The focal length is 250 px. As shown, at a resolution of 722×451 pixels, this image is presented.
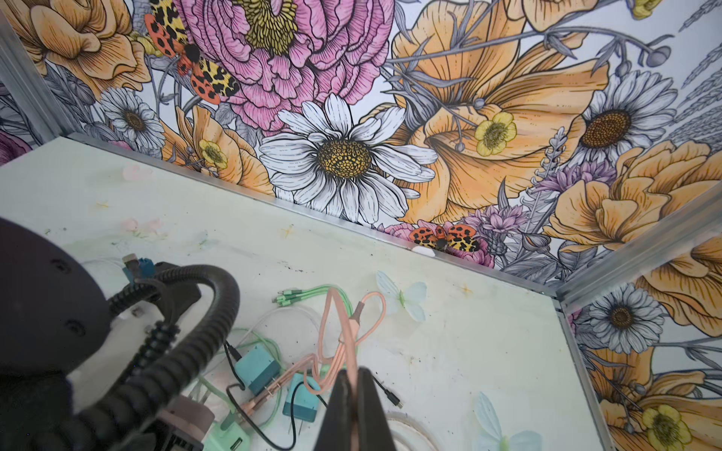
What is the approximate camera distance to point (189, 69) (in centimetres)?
43.0

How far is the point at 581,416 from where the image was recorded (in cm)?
40.8

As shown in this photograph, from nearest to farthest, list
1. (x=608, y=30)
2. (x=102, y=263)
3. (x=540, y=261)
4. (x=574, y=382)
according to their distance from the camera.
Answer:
(x=608, y=30) < (x=102, y=263) < (x=574, y=382) < (x=540, y=261)

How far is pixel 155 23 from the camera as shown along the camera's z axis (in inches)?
15.46

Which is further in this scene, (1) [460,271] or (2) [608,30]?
(1) [460,271]

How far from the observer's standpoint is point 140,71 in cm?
45.0

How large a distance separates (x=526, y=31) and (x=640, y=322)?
1.645ft

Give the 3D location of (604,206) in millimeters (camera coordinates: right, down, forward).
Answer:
(433, -52, 435)

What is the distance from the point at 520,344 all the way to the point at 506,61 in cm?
43.5

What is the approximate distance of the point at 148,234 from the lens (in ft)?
1.443

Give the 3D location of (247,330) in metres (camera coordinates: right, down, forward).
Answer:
(-0.159, 0.129, 0.379)

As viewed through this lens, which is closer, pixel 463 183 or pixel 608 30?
pixel 608 30

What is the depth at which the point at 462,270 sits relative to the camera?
544mm

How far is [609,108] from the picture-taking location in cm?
34.3

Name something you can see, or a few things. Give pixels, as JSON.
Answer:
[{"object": "peach cable", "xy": [343, 332]}]

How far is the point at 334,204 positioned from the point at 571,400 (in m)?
0.539

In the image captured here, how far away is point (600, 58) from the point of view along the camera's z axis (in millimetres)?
312

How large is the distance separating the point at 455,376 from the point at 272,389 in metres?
0.278
